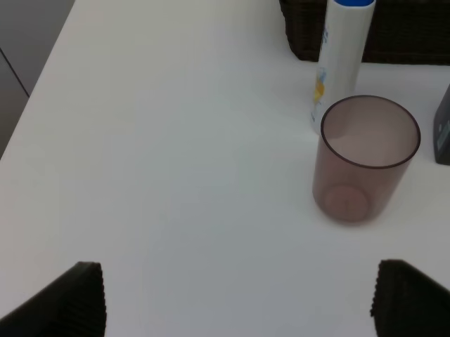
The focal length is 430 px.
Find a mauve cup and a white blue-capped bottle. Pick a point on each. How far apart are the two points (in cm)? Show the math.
Mauve cup: at (365, 158), depth: about 36.1 cm
White blue-capped bottle: at (341, 55), depth: about 34.2 cm
Gap in the image plane: about 8.5 cm
Depth gap = 36.1 - 34.2 = 1.9 cm
Straight-line distance = sqrt(gap in the image plane^2 + depth gap^2) = sqrt(8.5^2 + 1.9^2) = 8.7 cm
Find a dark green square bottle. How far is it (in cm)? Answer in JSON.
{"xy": [443, 130], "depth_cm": 38.3}
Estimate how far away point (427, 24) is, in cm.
42.1
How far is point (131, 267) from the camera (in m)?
0.35
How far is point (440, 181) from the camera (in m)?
0.38
